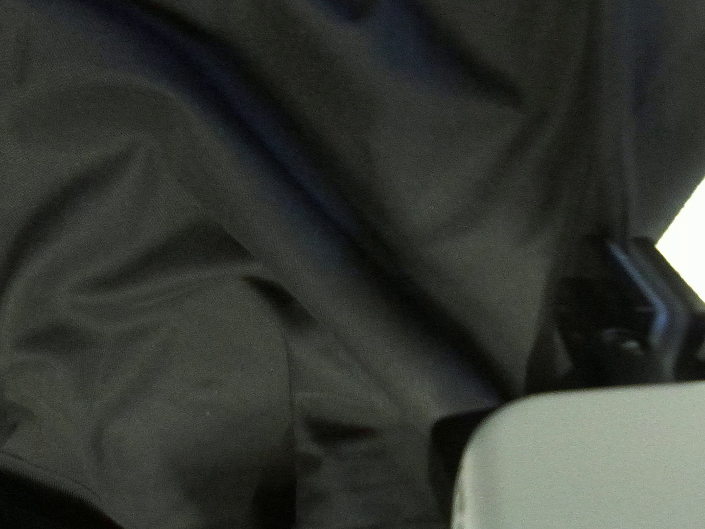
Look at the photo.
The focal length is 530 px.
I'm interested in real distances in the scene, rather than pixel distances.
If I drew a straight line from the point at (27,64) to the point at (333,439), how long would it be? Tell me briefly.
Best guess: 17cm.
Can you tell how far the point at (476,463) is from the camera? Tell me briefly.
About 7cm from the camera.
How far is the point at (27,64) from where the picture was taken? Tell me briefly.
18cm.
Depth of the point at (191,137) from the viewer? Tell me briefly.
18cm from the camera.
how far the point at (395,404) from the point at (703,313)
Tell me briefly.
roughly 12cm
